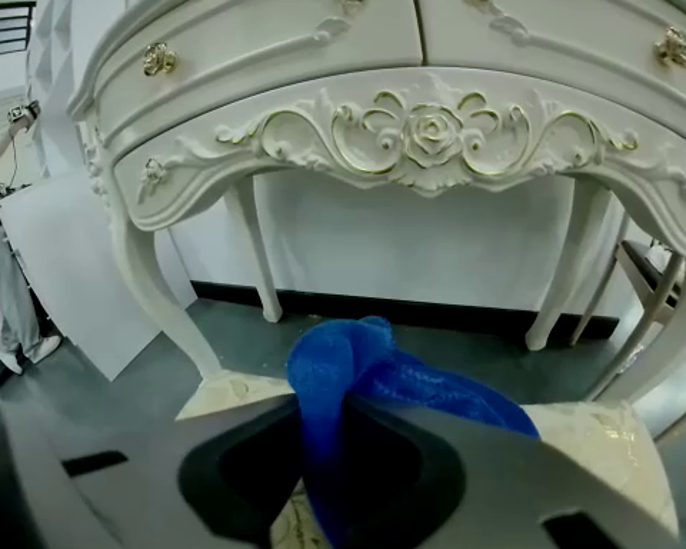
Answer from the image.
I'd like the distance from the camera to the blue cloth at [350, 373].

9.8 centimeters.

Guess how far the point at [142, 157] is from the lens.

15.4 centimeters.

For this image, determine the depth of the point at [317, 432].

8.8 centimeters.

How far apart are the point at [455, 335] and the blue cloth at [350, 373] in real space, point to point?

70.9 centimeters.

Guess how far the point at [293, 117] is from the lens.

13.4 centimeters.

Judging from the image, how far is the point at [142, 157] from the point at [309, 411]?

27.4 centimeters.

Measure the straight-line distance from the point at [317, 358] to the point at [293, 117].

15.9 centimeters.

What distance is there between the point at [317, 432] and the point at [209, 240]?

91.2 centimeters.

